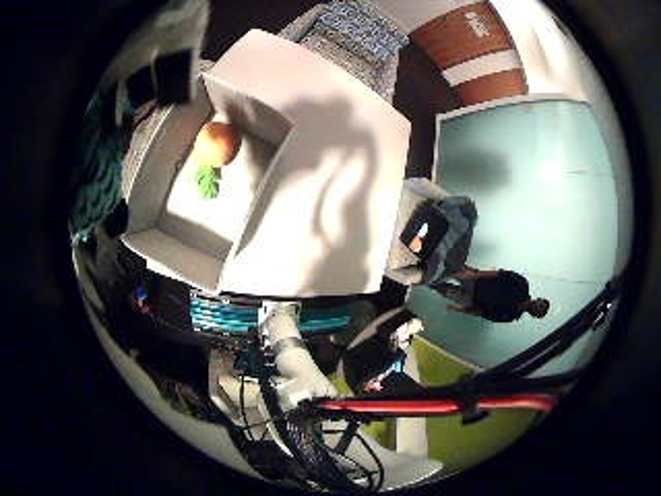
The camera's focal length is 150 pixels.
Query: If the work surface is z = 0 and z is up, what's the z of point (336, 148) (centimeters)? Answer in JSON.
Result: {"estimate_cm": 0.0}
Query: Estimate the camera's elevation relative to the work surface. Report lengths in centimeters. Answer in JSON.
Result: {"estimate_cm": 43.1}
